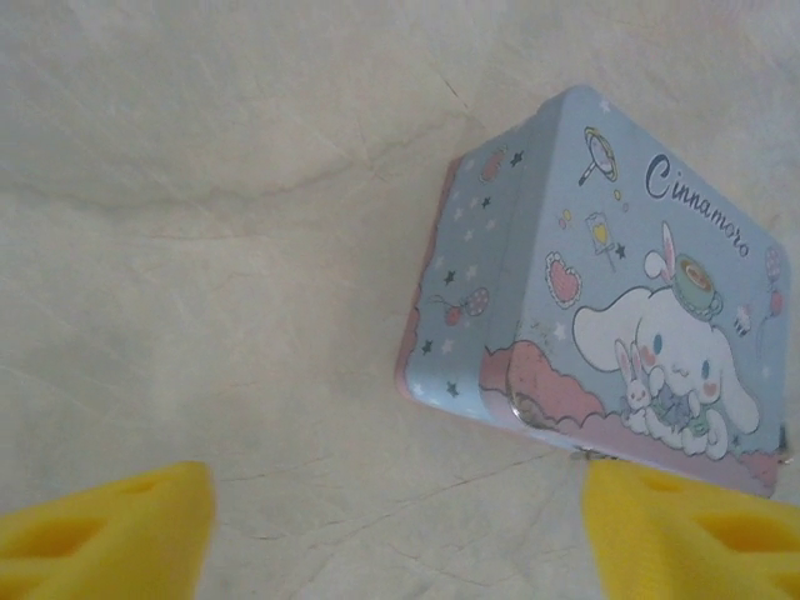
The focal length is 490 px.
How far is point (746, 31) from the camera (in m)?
0.42
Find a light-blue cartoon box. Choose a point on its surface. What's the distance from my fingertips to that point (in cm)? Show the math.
Where the fingertips would meet: at (397, 487), depth ≈ 9.3 cm
Light-blue cartoon box: at (598, 309), depth ≈ 17.4 cm
Forward = object depth - fingertip depth = 17.4 - 9.3 = 8.1 cm
Right of the fingertips ≈ 7.2 cm
Down from the fingertips ≈ -3.2 cm
Distance = sqrt(forward^2 + right^2 + down^2) = sqrt(8.1^2 + 7.2^2 + (-3.2)^2) = 11.3 cm
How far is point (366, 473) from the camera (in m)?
0.20
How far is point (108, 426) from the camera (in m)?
0.16
